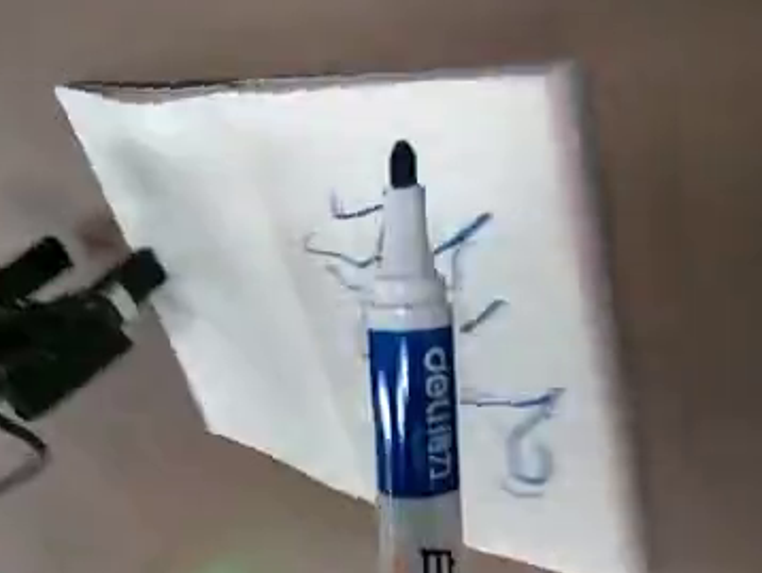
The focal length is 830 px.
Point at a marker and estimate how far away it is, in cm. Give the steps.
Pixel: (413, 375)
Opposite edges: (379, 502), (458, 499)
Apparent span = sqrt((458 - 379)^2 + (502 - 499)^2) = 79 px
True span ≈ 1.3 cm
Distance from the camera = focal length * true span / apparent span = 830 * 1.3 / 79 = 13.7 cm
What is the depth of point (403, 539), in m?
0.134
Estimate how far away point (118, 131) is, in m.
0.369
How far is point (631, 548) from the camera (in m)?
0.324
